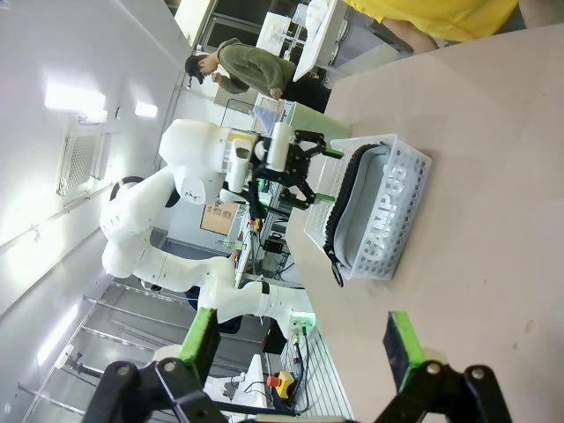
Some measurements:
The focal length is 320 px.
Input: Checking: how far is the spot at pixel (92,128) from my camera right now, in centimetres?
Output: 246.2 centimetres.
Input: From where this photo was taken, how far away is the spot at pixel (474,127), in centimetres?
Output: 34.3 centimetres.
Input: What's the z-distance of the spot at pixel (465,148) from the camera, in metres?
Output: 0.354 metres.
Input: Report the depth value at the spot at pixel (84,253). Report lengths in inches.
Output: 114.9 inches.
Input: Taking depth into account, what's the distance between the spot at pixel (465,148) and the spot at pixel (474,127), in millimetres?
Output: 30 millimetres.
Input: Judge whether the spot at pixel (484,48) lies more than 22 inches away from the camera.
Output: No.
